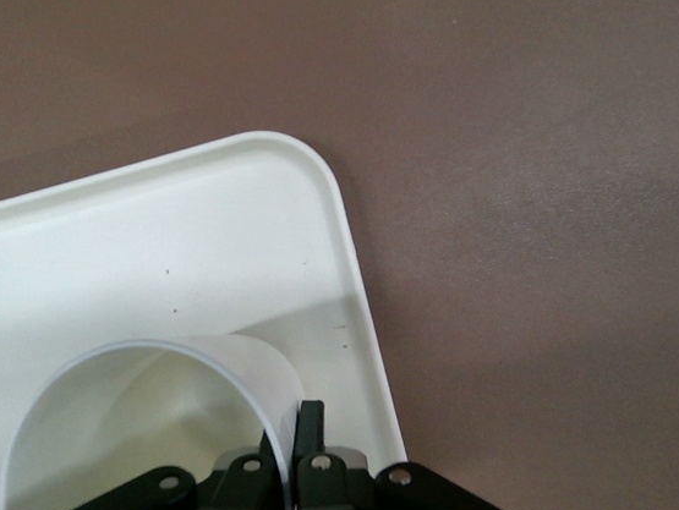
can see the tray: True
